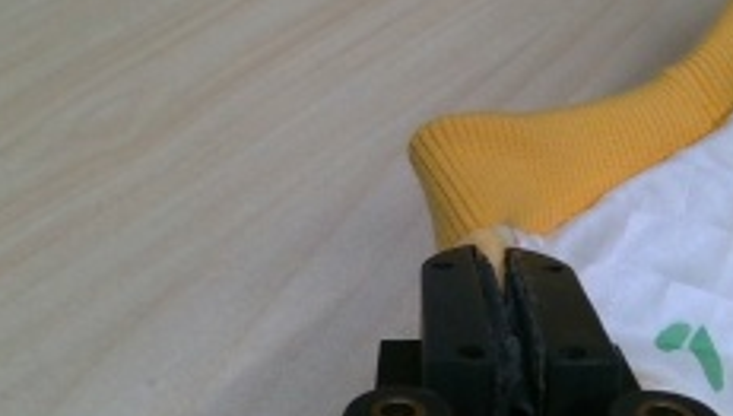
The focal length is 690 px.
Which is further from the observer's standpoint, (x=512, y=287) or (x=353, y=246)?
(x=353, y=246)

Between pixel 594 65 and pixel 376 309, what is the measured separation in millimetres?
96

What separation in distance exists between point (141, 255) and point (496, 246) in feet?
0.32

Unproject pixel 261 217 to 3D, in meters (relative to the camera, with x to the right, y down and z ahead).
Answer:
(-0.025, 0.003, 0.170)

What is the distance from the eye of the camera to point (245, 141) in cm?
18.2

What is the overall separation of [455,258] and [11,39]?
160mm

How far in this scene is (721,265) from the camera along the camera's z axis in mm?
111

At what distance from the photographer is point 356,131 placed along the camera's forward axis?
0.18m

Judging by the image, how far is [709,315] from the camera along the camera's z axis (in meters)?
0.11

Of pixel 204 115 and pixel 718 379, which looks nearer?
pixel 718 379

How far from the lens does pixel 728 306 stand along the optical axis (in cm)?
11.0

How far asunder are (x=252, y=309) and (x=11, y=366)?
5.2 centimetres

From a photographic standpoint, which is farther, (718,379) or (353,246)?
(353,246)

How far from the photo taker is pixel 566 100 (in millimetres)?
187

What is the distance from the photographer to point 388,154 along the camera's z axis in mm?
179

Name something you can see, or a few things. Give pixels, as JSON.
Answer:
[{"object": "yellow ribbed band", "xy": [588, 144]}]

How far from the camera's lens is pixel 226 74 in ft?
0.64

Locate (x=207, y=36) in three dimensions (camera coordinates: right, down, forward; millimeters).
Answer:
(-43, -47, 201)
